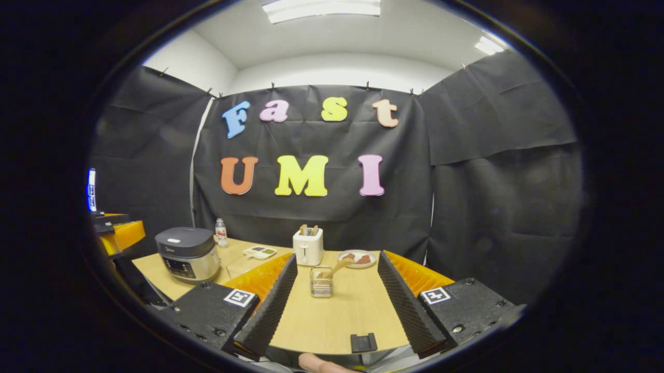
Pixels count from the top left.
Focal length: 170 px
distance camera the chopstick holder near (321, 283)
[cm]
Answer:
~46.9 cm
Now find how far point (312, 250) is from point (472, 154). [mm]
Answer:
~1075 mm
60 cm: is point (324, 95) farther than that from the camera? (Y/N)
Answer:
Y
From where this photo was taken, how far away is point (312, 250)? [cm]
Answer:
~71.7 cm
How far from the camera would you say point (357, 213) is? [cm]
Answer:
~107.1 cm
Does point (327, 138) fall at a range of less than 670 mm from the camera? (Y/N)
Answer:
N
